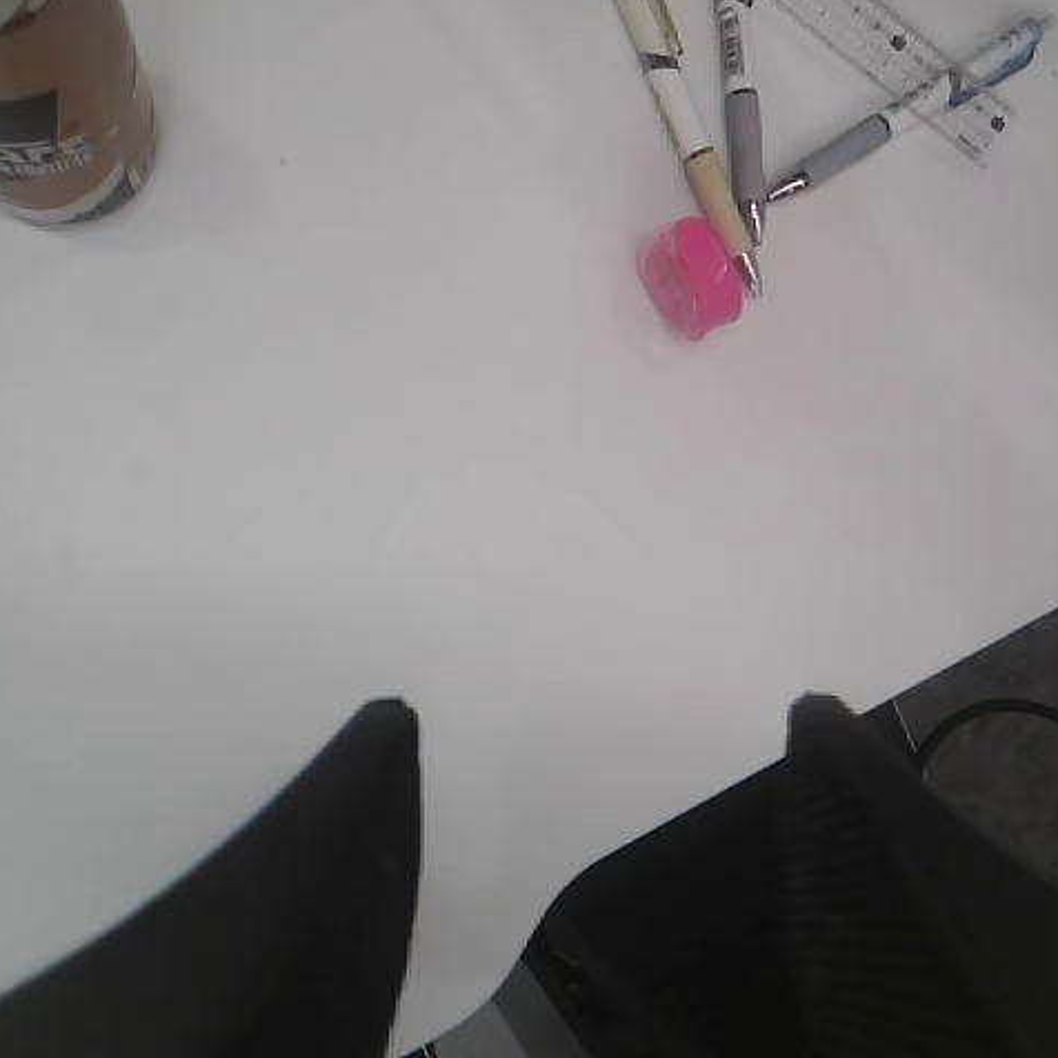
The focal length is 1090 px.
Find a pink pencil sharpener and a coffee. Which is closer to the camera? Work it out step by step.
Pink pencil sharpener: at (692, 276), depth ~ 36.0 cm
Coffee: at (14, 94), depth ~ 26.1 cm
Comparison: 26.1 < 36.0
Closer: coffee
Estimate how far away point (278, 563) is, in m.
0.352
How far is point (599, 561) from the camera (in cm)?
37.9
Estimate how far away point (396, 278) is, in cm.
36.8
